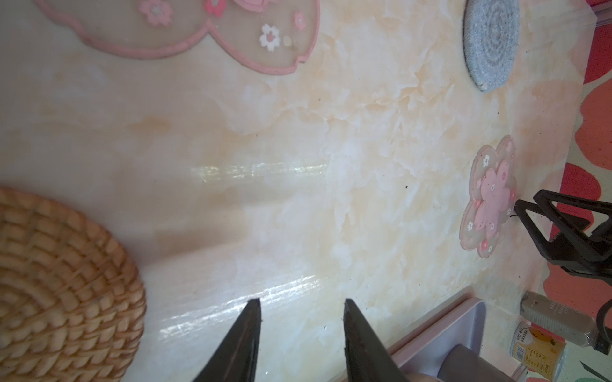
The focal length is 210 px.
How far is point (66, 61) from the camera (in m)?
0.078
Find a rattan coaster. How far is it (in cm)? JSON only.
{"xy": [73, 305], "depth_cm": 8.5}
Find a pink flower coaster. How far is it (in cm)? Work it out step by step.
Pixel: (489, 208)
Edges: (479, 255), (502, 139)
Apparent size = √((502 - 479)² + (255 - 139)²) = 118 px
Real size ≈ 14.7 cm
Depth = focal length · real size / apparent size = 210 · 14.7 / 118 = 26.2 cm
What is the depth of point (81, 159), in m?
0.084
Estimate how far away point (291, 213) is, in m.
0.135
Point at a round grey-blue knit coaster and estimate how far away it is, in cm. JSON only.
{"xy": [491, 20], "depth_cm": 20.6}
